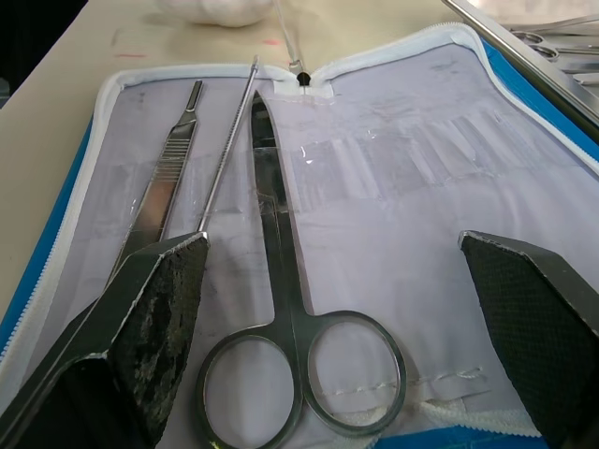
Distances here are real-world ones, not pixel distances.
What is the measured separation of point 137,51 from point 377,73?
0.427ft

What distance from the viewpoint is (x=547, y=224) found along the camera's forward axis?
10.2 centimetres

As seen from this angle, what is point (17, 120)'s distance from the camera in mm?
145

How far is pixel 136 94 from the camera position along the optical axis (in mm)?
155

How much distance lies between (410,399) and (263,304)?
40mm

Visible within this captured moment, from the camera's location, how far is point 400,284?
0.311ft

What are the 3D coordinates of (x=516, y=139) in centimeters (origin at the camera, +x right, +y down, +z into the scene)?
(7.4, -2.8, 12.3)

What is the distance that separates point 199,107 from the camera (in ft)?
0.484

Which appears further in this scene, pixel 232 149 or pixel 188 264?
pixel 232 149

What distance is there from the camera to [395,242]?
10.2cm

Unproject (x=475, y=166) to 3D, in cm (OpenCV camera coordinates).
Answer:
(5.7, -1.8, 11.7)

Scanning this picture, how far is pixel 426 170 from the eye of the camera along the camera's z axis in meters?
0.116

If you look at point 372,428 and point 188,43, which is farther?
point 188,43

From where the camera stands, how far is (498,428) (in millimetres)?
71

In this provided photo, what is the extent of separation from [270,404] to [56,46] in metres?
0.230

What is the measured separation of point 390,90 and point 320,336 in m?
0.108

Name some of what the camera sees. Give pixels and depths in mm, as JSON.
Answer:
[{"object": "flat ridged handle", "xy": [169, 179], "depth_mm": 121}, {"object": "thin probe", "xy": [228, 144], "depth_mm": 130}]

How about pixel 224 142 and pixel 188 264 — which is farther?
pixel 224 142
